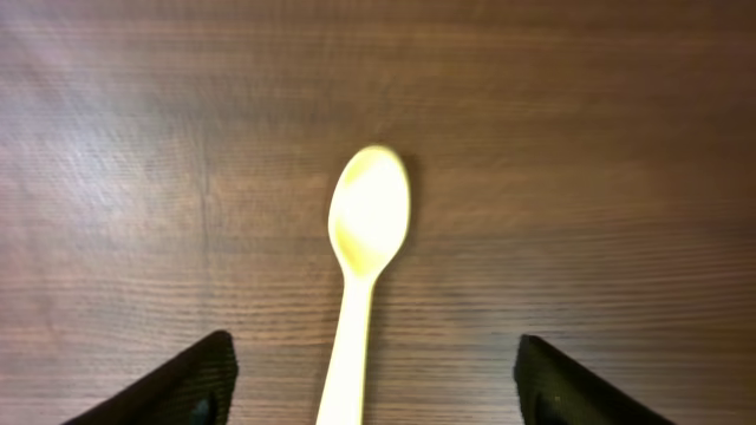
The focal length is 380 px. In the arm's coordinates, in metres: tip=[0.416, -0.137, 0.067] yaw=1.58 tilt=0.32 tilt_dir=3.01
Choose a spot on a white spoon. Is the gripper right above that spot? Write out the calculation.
White spoon: at (369, 216)
Spot straight below the gripper: (367, 273)
Offset right in the image ≈ 0.000 m
Offset up in the image ≈ 0.024 m
Image right, in the arm's axes = (cos(yaw), sin(yaw)) = (cos(1.58), sin(1.58)) = (-0.009, 1.000)
Image up, in the arm's axes = (-sin(yaw), cos(yaw)) = (-1.000, -0.009)
Move = offset right · image right + offset up · image up = 0.000 · (-0.009, 1.000) + 0.024 · (-1.000, -0.009) = (-0.024, 0.000) m
New position = tip + move = (0.416, -0.137) + (-0.024, 0.000) = (0.392, -0.137) m
Length of the move = √((-0.024)² + 0.000²) = 0.024 m
Lined up (within 0.02 m)? 0.024 ≥ 0.02, so no
